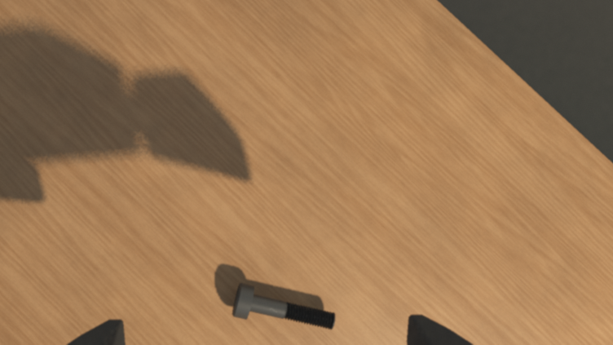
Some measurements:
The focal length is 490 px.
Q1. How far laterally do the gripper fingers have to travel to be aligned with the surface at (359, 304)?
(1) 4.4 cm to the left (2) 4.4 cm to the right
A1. (2)

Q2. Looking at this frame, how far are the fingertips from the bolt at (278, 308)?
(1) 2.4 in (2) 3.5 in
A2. (1)

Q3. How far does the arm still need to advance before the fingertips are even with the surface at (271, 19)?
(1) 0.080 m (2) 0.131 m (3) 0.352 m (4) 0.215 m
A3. (2)

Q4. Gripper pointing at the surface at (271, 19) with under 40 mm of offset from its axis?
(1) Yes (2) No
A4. (2)

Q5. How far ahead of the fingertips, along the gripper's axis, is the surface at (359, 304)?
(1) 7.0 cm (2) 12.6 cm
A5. (1)

